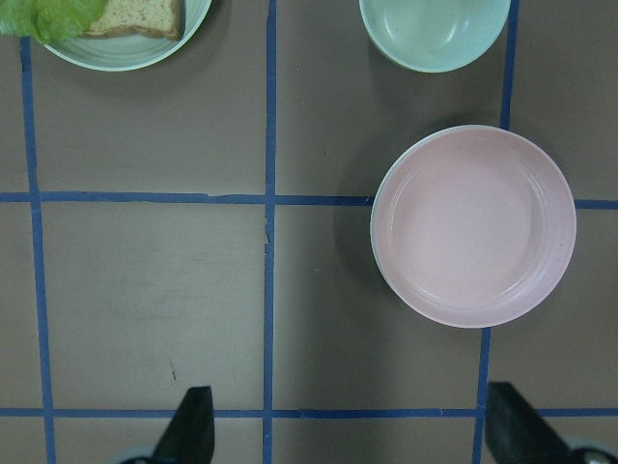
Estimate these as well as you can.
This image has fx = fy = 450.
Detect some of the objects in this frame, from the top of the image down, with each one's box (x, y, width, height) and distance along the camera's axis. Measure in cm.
1. mint green bowl: [359, 0, 151, 72], 44.4 cm
2. light green plate: [45, 0, 166, 72], 43.2 cm
3. pink plate: [371, 126, 205, 202], 47.3 cm

